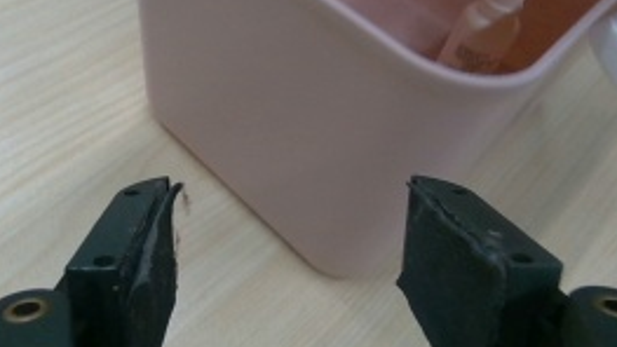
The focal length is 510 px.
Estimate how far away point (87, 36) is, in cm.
30.1
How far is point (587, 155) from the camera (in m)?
0.29
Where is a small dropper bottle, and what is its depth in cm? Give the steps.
Location: (486, 8)
Endpoints: (475, 2), (520, 29)
Apparent size = sqrt((520 - 475)^2 + (29 - 2)^2) = 52 px
Physical size: about 2.6 cm
Distance from the camera = focal length * physical size / apparent size = 510 * 2.6 / 52 = 25.5 cm
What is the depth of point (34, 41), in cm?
29.3
